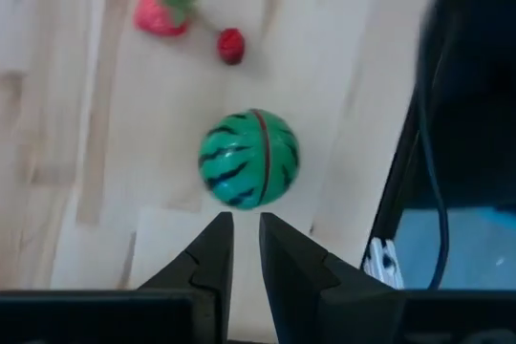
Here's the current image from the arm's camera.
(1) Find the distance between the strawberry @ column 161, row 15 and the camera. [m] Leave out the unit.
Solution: 0.172
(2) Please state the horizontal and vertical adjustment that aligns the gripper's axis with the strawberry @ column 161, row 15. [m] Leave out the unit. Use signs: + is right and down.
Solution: -0.045, -0.080
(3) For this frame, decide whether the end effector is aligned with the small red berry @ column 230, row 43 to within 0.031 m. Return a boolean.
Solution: false
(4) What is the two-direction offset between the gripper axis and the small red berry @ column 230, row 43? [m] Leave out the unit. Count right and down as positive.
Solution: -0.006, -0.066
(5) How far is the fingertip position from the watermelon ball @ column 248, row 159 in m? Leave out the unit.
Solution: 0.062
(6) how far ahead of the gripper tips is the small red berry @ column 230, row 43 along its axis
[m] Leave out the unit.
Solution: 0.109
